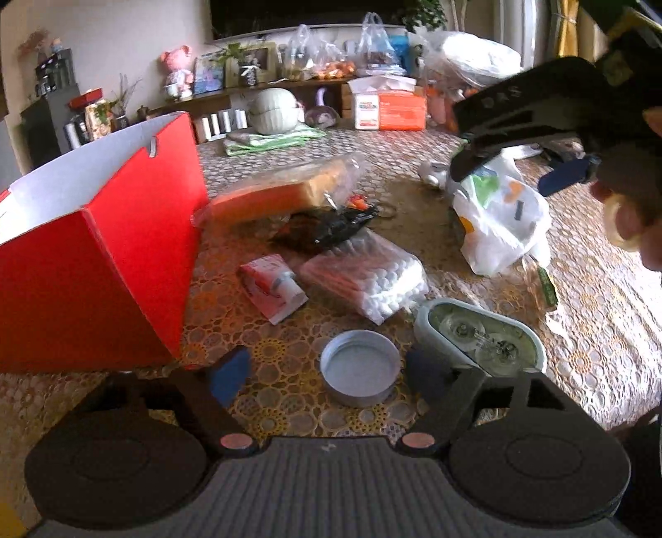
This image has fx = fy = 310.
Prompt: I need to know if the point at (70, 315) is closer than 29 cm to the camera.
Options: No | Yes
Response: Yes

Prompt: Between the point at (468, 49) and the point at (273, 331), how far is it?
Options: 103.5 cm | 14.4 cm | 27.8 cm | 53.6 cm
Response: 53.6 cm

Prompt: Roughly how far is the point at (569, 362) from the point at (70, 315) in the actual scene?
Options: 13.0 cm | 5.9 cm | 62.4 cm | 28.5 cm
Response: 28.5 cm

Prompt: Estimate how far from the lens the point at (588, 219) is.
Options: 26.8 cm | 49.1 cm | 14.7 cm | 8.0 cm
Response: 26.8 cm

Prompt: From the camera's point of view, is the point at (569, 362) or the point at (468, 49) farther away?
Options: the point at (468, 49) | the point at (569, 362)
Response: the point at (468, 49)

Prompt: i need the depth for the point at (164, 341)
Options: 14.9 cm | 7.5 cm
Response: 14.9 cm

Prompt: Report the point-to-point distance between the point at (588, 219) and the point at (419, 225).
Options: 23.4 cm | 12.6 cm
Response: 23.4 cm

